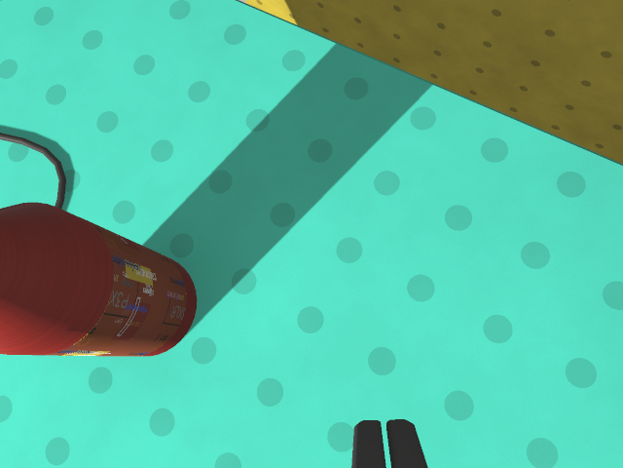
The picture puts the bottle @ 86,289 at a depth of 18.3 cm.
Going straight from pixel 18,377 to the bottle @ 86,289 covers 14.5 cm.
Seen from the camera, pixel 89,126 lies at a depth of 31.7 cm.
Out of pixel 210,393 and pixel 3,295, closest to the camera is pixel 3,295.
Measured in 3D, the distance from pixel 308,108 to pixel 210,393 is 16.0 cm.
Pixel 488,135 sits 28.0 cm from the camera.
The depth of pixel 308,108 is 29.8 cm.
